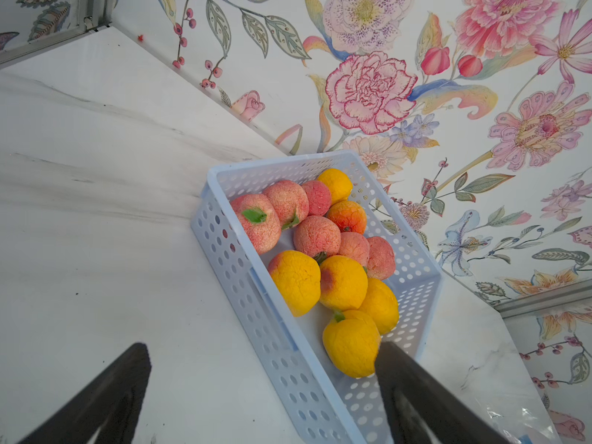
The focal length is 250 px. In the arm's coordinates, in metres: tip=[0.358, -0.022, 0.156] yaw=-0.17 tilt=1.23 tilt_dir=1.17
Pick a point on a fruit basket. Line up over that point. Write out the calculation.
Fruit basket: at (332, 404)
Where the gripper would land: (160, 397)
Offset right in the picture ~ 0.098 m
Offset up in the picture ~ -0.005 m
Picture right, in the arm's axes = (cos(yaw), sin(yaw)) = (cos(-0.17), sin(-0.17)) = (0.986, -0.169)
Picture up, in the arm's axes = (-sin(yaw), cos(yaw)) = (0.169, 0.986)
Move = offset right * picture right + offset up * picture up = 0.098 * (0.986, -0.169) + (-0.005) * (0.169, 0.986) = (0.096, -0.021) m
New position = tip + move = (0.358, -0.022) + (0.096, -0.021) = (0.454, -0.043) m
Distance to move = sqrt(0.096**2 + (-0.021)**2) = 0.098 m
Lined up before moving (within 0.02 m)? 0.098 >= 0.02, so no
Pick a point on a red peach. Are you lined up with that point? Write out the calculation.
Red peach: at (254, 208)
Where the gripper would land: (160, 397)
Offset right in the picture ~ 0.038 m
Offset up in the picture ~ 0.147 m
Picture right, in the arm's axes = (cos(yaw), sin(yaw)) = (cos(-0.17), sin(-0.17)) = (0.986, -0.169)
Picture up, in the arm's axes = (-sin(yaw), cos(yaw)) = (0.169, 0.986)
Move = offset right * picture right + offset up * picture up = 0.038 * (0.986, -0.169) + 0.147 * (0.169, 0.986) = (0.062, 0.139) m
New position = tip + move = (0.358, -0.022) + (0.062, 0.139) = (0.420, 0.117) m
Distance to move = sqrt(0.062**2 + 0.139**2) = 0.152 m
Lined up (within 0.02 m)? 0.152 >= 0.02, so no
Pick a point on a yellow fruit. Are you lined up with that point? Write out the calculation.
Yellow fruit: at (350, 336)
Where the gripper would land: (160, 397)
Offset right in the picture ~ 0.163 m
Offset up in the picture ~ 0.052 m
Picture right, in the arm's axes = (cos(yaw), sin(yaw)) = (cos(-0.17), sin(-0.17)) = (0.986, -0.169)
Picture up, in the arm's axes = (-sin(yaw), cos(yaw)) = (0.169, 0.986)
Move = offset right * picture right + offset up * picture up = 0.163 * (0.986, -0.169) + 0.052 * (0.169, 0.986) = (0.170, 0.024) m
New position = tip + move = (0.358, -0.022) + (0.170, 0.024) = (0.528, 0.002) m
Distance to move = sqrt(0.170**2 + 0.024**2) = 0.172 m
Lined up (within 0.02 m)? 0.172 >= 0.02, so no
